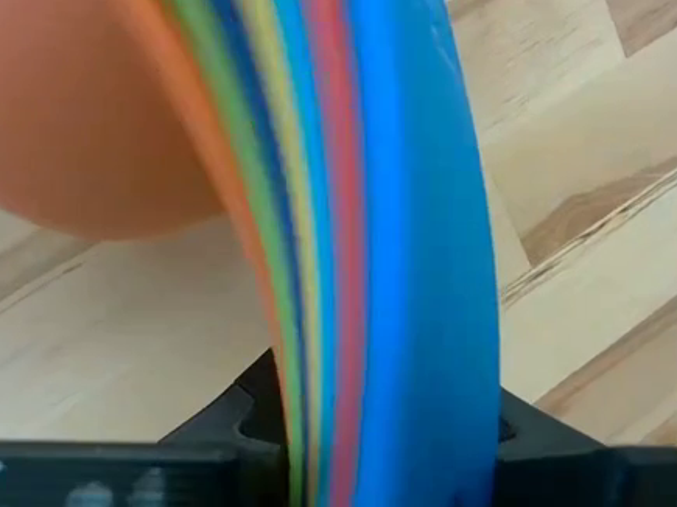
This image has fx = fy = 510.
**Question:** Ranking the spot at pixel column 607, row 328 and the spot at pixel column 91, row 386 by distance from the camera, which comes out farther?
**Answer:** The spot at pixel column 607, row 328.

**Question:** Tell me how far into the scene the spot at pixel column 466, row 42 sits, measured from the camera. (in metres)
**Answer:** The camera is 0.155 metres from the spot at pixel column 466, row 42.

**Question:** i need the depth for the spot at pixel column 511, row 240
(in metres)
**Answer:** About 0.170 metres from the camera.

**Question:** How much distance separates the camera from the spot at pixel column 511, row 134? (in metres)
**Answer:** It's about 0.164 metres away.

